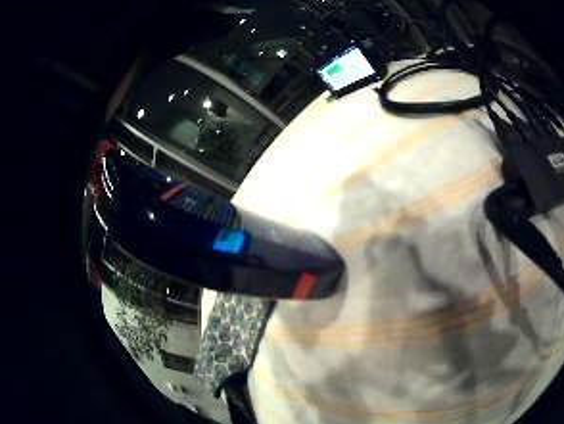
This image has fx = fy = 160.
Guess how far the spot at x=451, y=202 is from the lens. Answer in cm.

Approx. 6.2 cm.

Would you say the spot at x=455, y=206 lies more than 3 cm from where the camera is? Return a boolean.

True

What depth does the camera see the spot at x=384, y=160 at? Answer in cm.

Approx. 12.9 cm.

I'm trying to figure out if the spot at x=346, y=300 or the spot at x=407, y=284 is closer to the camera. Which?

The spot at x=407, y=284.

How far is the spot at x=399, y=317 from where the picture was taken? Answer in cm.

Approx. 6.3 cm.

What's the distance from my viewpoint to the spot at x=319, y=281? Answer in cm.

Approx. 10.1 cm.

